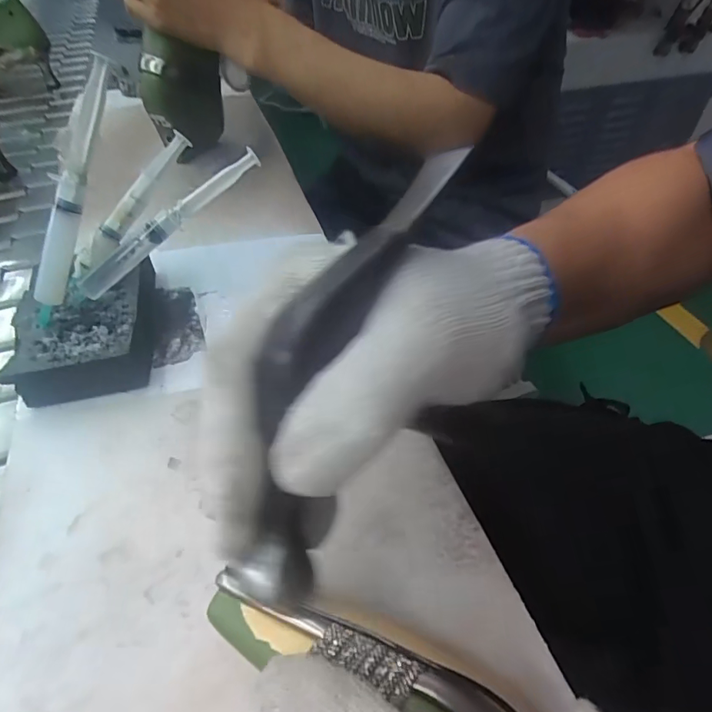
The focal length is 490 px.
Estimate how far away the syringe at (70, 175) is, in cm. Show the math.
Edges: (95, 56), (42, 326)
Physical size: about 16.9 cm
Size in pixels = sqrt((95 - 42)^2 + (326 - 56)^2) = 275 px
Depth = focal length * physical size / size in pixels = 490 * 16.9 / 275 = 30.1 cm
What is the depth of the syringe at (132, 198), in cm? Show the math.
Edges: (183, 135), (77, 278)
Physical size: about 13.0 cm
Size in pixels = sqrt((183 - 77)^2 + (278 - 135)^2) = 178 px
Depth = focal length * physical size / size in pixels = 490 * 13.0 / 178 = 35.8 cm
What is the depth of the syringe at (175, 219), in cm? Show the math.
Edges: (81, 295), (253, 152)
Physical size: about 15.9 cm
Size in pixels = sqrt((253 - 81)^2 + (295 - 152)^2) = 224 px
Depth = focal length * physical size / size in pixels = 490 * 15.9 / 224 = 34.8 cm
